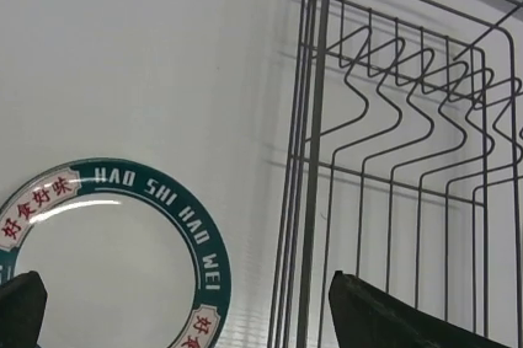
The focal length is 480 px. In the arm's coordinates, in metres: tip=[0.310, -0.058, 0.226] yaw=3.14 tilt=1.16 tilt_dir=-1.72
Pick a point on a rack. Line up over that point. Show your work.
Rack: pixel (419, 175)
Where the gripper would land: (103, 327)
Error right in the image ~ 0.291 m
Error up in the image ~ 0.144 m
Image right, in the arm's axes = (cos(yaw), sin(yaw)) = (cos(3.14), sin(3.14)) = (-1.000, 0.002)
Image up, in the arm's axes = (-sin(yaw), cos(yaw)) = (-0.002, -1.000)
Move = error right * image right + error up * image up = 0.291 * (-1.000, 0.002) + 0.144 * (-0.002, -1.000) = (-0.291, -0.143) m
Goal = tip + move = (0.310, -0.058) + (-0.291, -0.143) = (0.019, -0.201) m
Distance to move = sqrt((-0.291)**2 + (-0.143)**2) = 0.324 m
Lined up before moving (within 0.02 m)? 0.324 >= 0.02, so no
